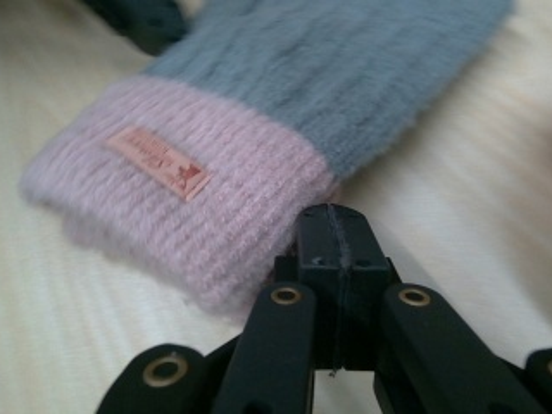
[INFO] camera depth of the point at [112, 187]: 104mm
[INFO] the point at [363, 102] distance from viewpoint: 125mm
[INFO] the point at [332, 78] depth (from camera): 128mm
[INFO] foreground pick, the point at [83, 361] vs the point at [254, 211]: the point at [254, 211]
